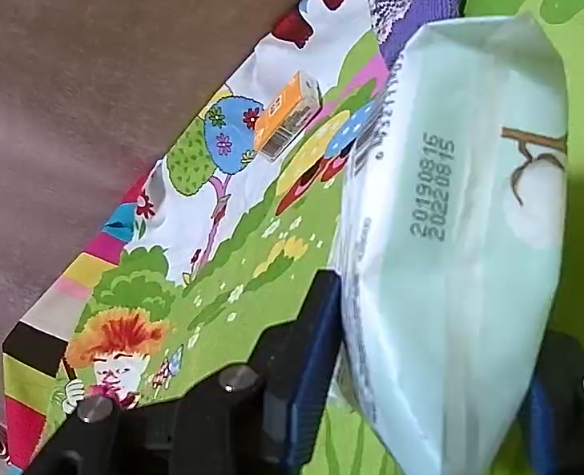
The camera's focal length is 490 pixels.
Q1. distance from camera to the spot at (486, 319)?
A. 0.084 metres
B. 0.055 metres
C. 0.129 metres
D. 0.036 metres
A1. A. 0.084 metres

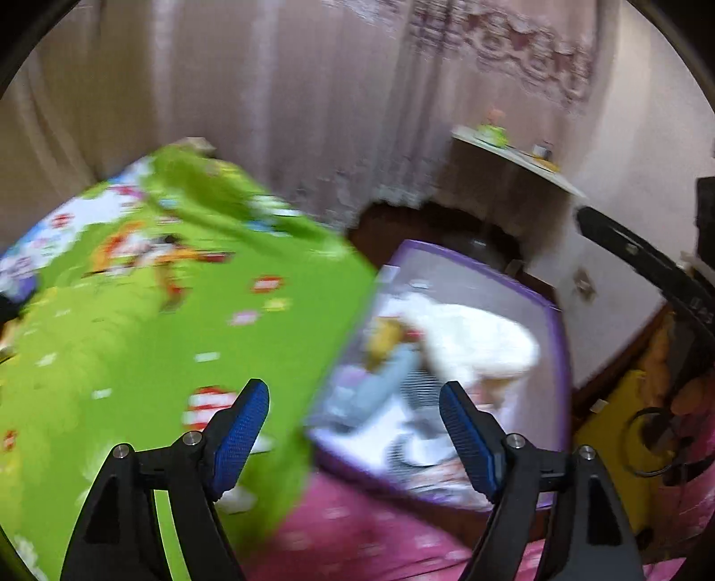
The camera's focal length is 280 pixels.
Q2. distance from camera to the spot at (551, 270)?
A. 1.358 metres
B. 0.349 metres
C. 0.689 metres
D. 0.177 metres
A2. A. 1.358 metres

